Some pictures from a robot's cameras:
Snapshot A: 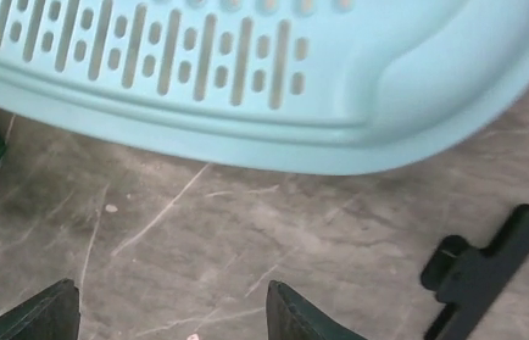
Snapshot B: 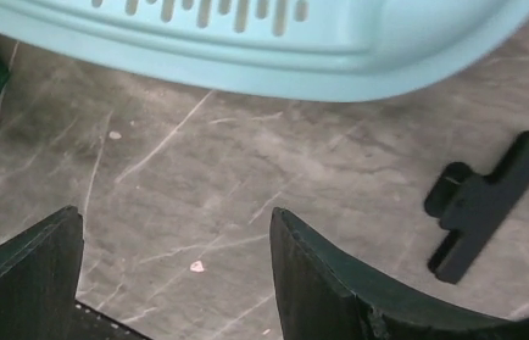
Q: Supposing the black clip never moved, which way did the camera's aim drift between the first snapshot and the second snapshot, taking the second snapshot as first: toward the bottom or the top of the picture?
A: The top
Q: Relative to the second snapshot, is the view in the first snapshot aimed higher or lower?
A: Higher
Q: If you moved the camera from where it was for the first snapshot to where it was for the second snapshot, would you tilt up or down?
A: Down
